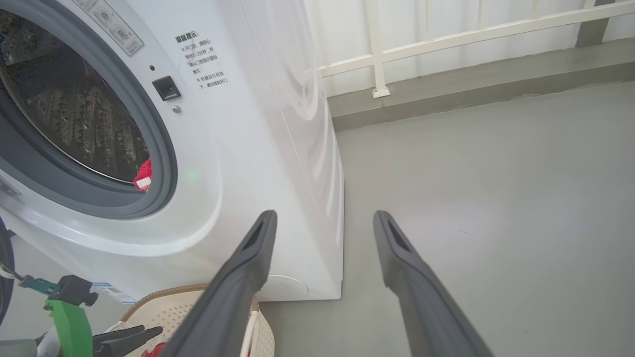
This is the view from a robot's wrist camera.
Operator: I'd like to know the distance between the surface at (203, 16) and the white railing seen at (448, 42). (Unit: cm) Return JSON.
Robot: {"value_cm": 90.8}
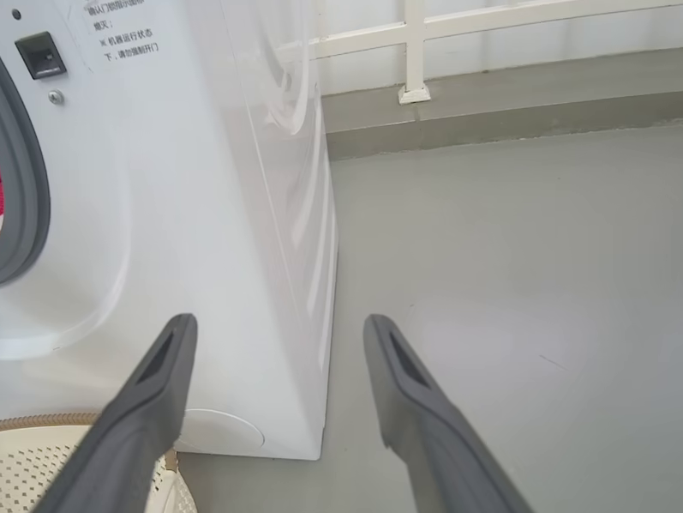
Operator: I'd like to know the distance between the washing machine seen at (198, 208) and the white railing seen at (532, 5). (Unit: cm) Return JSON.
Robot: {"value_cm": 87.9}
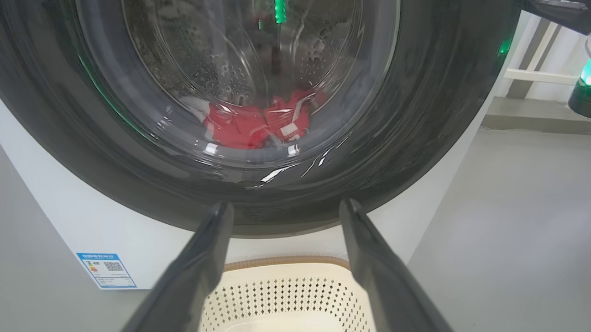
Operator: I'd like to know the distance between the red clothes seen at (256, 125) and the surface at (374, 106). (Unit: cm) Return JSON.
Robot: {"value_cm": 16.2}
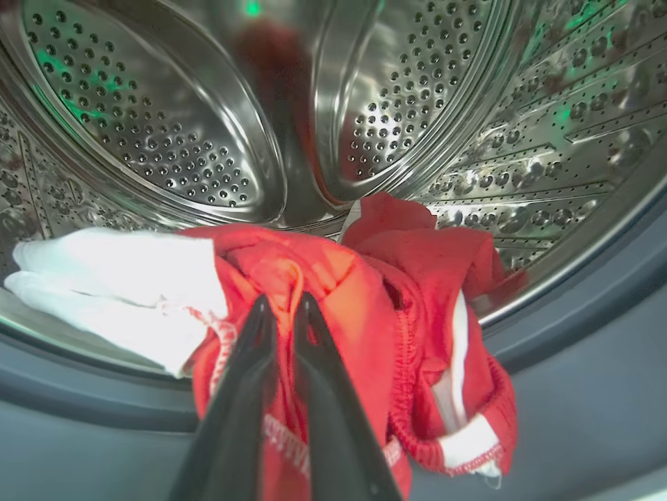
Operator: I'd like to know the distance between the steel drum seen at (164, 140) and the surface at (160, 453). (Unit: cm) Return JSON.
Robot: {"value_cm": 30.8}
